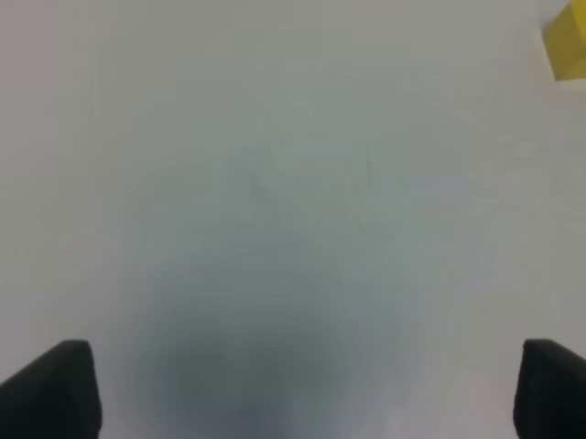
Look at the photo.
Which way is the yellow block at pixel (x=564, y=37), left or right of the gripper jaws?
right
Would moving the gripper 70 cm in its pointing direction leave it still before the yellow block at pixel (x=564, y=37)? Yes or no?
No.
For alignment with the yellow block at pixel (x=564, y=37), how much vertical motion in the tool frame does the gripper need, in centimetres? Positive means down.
-4.2
